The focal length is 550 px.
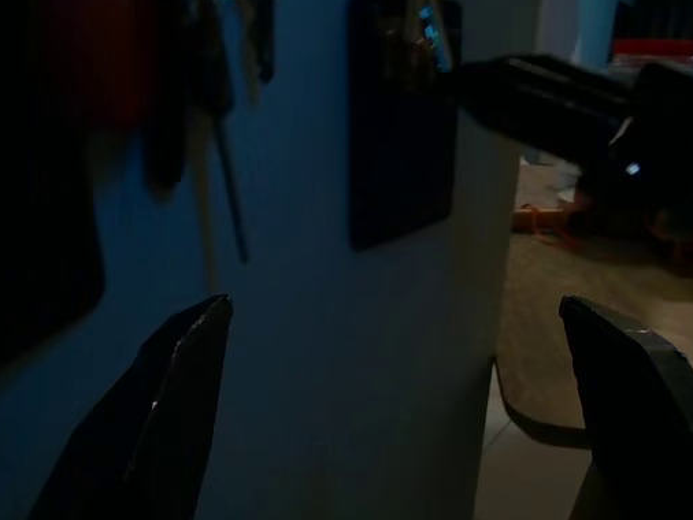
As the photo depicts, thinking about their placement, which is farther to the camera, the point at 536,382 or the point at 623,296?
the point at 623,296

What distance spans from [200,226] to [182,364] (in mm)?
98

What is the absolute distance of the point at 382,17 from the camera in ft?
0.717

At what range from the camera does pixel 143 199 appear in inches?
6.10

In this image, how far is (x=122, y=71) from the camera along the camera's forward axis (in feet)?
0.375

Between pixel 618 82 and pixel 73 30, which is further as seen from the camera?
pixel 618 82

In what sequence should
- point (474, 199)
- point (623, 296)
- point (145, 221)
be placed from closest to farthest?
point (145, 221) < point (474, 199) < point (623, 296)

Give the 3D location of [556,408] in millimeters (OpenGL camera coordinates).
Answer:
(139, -98, -359)

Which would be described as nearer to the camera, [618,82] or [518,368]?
[618,82]

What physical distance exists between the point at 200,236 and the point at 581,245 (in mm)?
632

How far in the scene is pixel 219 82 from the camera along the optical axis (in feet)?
0.456

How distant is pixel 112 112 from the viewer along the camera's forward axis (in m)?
0.116

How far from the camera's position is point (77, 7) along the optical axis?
0.105 meters

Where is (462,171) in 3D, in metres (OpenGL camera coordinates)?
(0.067, 0.051, -0.315)

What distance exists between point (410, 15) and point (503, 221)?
0.652 feet

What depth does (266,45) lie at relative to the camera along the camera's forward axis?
0.168 metres

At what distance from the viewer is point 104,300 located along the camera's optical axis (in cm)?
15.3

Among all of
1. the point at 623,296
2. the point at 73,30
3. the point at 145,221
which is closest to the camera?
the point at 73,30

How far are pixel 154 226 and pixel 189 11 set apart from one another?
0.211 ft

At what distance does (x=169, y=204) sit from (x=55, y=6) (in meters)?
0.068

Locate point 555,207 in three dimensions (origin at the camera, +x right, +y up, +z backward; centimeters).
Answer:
(29.7, 7.5, -77.1)

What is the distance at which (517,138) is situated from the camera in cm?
22.5

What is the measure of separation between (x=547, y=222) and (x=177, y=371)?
29.32 inches
